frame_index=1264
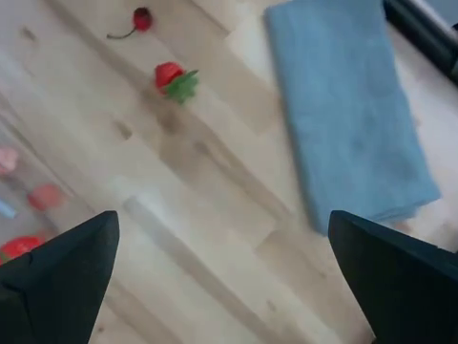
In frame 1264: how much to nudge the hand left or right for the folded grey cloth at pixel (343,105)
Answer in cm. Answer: 13.1 cm to the right
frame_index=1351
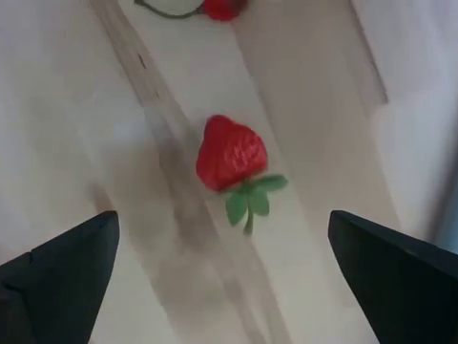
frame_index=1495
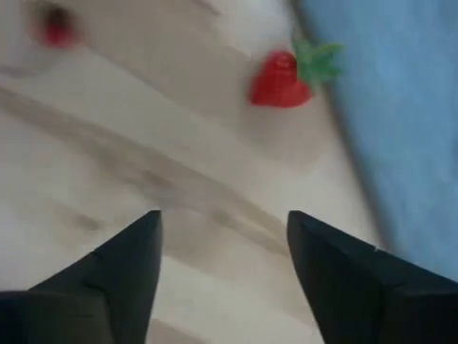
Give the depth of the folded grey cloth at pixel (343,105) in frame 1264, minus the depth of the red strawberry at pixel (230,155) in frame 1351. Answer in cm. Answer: 18.9 cm
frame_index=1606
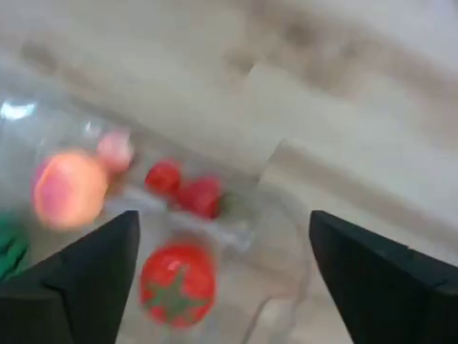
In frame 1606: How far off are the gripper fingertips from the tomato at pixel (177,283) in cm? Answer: 10.6 cm
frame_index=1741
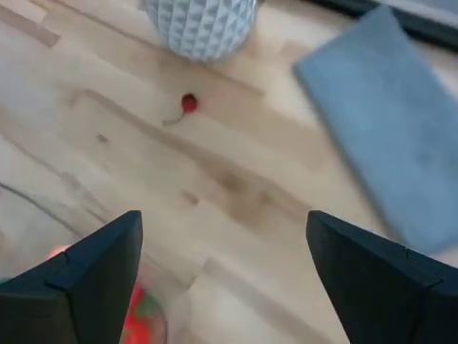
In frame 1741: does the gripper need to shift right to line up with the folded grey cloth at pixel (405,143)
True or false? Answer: true
